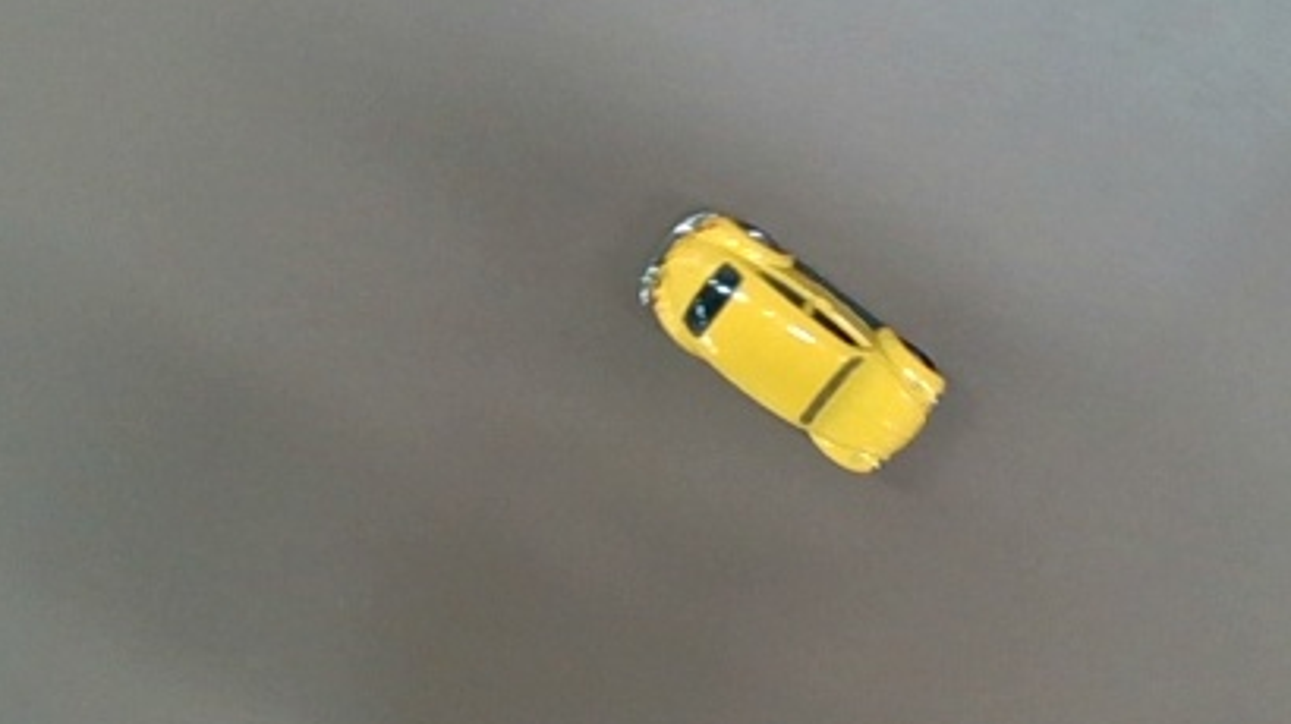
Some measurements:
- What is the longest measurement of the car in centimetres? Round it. Leave out the unit.
= 11
- Am I right that the car is wider than 3 centimetres? (yes/no)
= yes
